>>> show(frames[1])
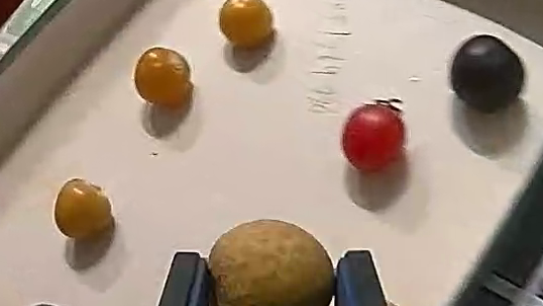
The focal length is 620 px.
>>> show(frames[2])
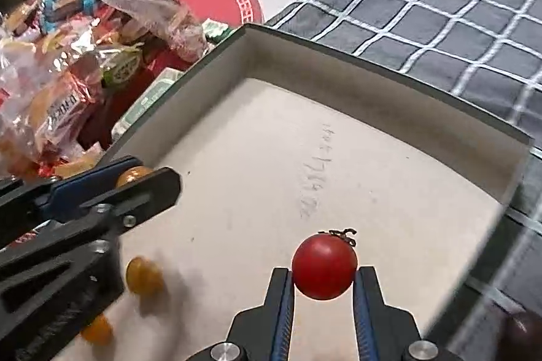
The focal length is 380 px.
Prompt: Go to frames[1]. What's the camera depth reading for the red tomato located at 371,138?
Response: 7.8 inches or so.

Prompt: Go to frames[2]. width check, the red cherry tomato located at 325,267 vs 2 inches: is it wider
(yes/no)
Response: no

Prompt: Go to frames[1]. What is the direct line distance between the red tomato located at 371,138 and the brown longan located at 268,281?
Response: I get 3.7 inches.

